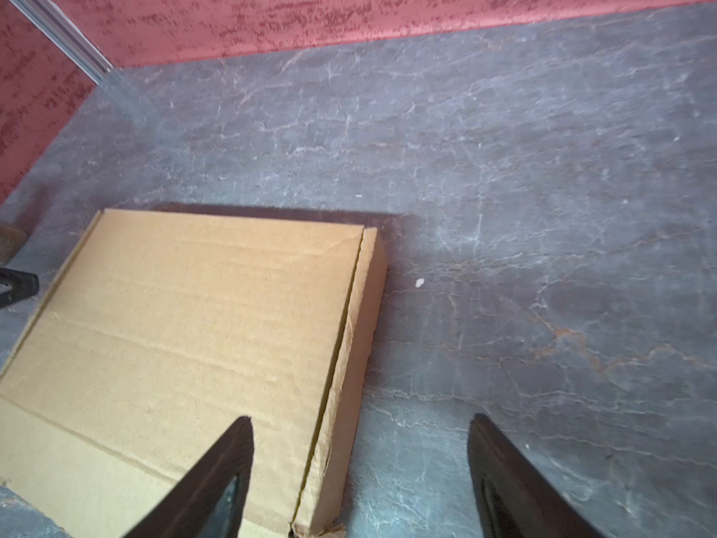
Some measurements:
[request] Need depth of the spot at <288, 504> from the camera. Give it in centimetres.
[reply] 15 cm
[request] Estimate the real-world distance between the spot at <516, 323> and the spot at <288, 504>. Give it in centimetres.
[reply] 16 cm
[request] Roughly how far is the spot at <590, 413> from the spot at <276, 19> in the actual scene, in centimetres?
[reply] 53 cm
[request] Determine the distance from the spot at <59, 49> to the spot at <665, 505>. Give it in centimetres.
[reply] 94 cm
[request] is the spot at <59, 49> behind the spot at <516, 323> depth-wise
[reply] yes
